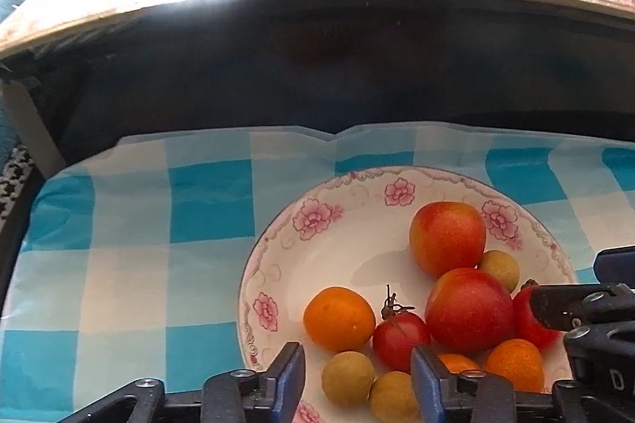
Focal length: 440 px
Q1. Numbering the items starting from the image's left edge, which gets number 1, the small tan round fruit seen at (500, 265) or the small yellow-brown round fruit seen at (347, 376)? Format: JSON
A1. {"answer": "the small yellow-brown round fruit"}

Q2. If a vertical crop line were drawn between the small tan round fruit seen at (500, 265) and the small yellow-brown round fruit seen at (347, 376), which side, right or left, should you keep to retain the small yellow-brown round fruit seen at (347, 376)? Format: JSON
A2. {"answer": "left"}

